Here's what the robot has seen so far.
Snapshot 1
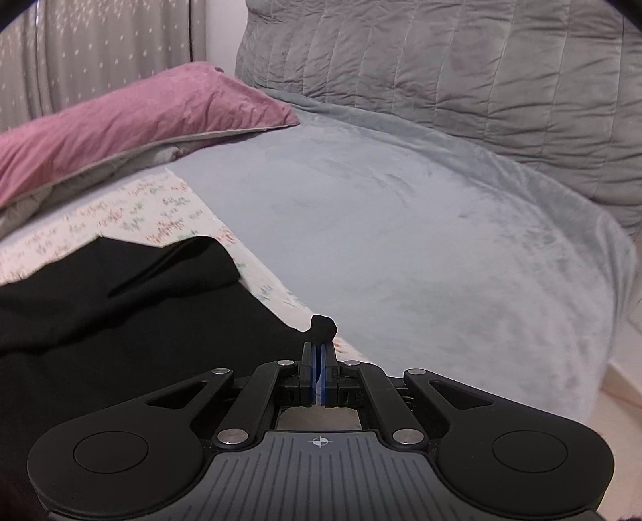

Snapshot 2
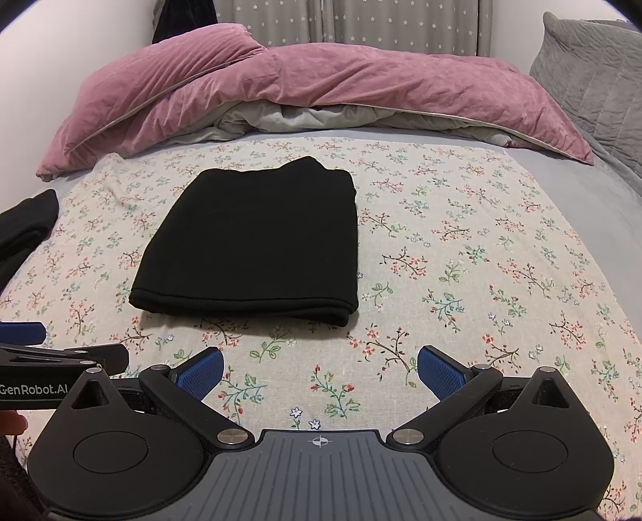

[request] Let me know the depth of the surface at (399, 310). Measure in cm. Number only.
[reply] 27.8
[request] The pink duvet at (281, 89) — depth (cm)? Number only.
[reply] 62.3
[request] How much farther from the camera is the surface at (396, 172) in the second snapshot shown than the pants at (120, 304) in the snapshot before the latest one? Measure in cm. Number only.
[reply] 25.5
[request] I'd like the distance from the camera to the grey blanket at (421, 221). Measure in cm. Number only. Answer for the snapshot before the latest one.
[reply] 39.8
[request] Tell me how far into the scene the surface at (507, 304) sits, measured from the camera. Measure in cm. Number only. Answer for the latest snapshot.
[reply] 27.3
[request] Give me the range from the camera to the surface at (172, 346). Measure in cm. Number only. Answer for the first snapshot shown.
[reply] 22.1
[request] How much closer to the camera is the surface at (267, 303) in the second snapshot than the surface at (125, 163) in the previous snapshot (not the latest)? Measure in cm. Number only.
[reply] 28.0
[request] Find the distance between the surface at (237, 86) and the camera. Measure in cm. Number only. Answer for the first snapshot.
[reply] 67.9
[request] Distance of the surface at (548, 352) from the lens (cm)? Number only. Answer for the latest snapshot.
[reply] 22.6
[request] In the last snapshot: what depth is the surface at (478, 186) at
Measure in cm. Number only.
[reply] 46.0
